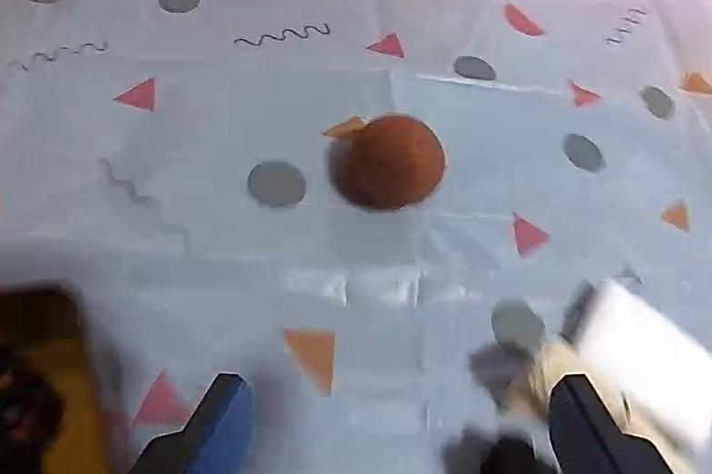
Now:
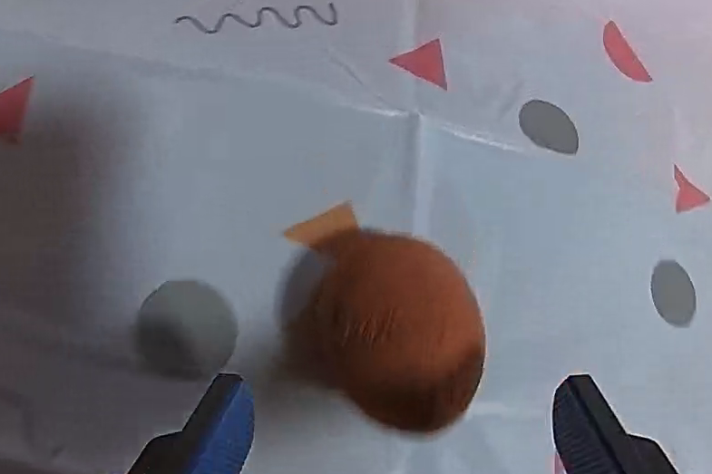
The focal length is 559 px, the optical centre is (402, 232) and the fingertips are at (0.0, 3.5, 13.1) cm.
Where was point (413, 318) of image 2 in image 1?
[408, 154]
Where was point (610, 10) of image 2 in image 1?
out of view
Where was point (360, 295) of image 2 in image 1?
[374, 149]
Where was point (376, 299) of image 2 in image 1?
[384, 149]
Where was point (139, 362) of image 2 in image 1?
[252, 202]
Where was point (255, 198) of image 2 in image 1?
[302, 120]
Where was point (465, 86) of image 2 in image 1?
[416, 55]
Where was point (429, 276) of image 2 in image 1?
[415, 132]
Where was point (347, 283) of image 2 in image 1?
[365, 147]
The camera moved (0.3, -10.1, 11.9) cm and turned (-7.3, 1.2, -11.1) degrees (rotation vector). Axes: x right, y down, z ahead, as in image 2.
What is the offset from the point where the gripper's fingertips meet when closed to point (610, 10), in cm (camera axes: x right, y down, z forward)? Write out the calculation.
Match in image 1: out of view, so can't triangulate
Depth ≈ 27.9 cm
Right of the camera ≈ 11.6 cm
Down from the camera ≈ -12.4 cm
Offset = (right, down, depth) − fingertips = (11.6, -12.4, 27.9) − (0.0, 3.5, 13.1) = (11.6, -15.9, 14.8) cm
Between the fingers? no
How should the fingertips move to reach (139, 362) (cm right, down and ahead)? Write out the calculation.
Match in image 1: (252, 202)
Lens distortion: large, but it has little effect on this depth
With the camera's turn undone = (252, 202) rotated by (7.3, -1.2, 11.1) degrees = (252, 99)
Parallax in y = 99 − 362 = -263 px
Pixels from centre = 99 − 232 = -133 px
Depth = (focal length × move down − pixels from centre × move ahead) ÷ parallax = (559 × (-10.1) − (-133) × 11.9) ÷ (-263) = (-5645.9 − (-1582.7)) ÷ (-263) = -4063.2 ÷ (-263) = 15.4 cm
Right of the camera ≈ -8.0 cm
Down from the camera ≈ 4.0 cm
Offset = (right, down, depth) − fingertips = (-8.0, 4.0, 15.4) − (0.0, 3.5, 13.1) = (-8.0, 0.5, 2.3) cm
Between the fingers? no
